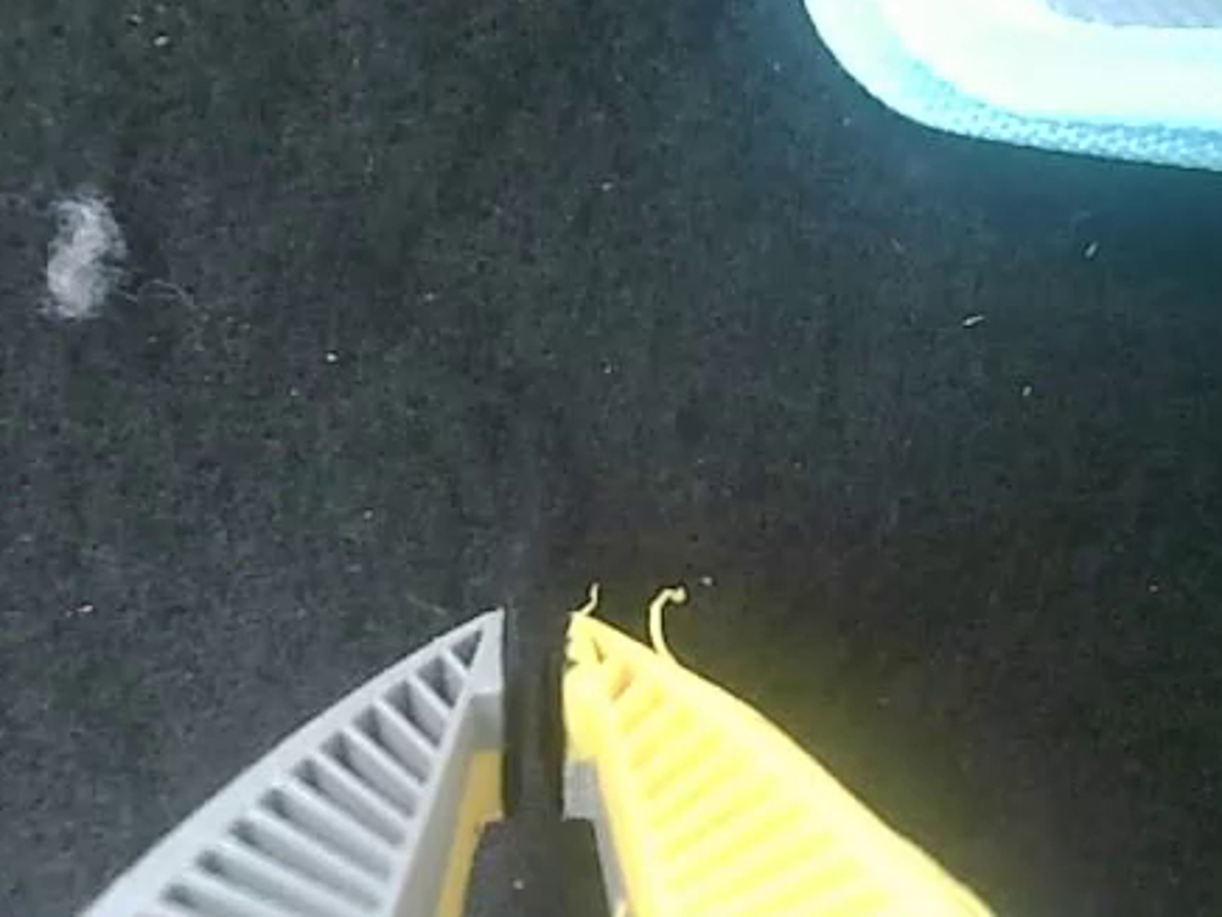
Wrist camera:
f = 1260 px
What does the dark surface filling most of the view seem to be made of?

It seems to be made of a fuzzy, felt-like or carpet-like fabric.

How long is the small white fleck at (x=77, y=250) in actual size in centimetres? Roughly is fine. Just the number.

2

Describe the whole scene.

A gripper with one grey finger and one yellow finger reaches in from the bottom over a dark, fuzzy surface dotted with pale specks. A wispy whitish tuft lies on the left, and a pale blue and white object with a rounded corner is partly visible at the top right.

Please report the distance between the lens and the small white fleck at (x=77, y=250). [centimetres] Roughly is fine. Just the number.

19

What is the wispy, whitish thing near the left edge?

A tuft of fluff or lint

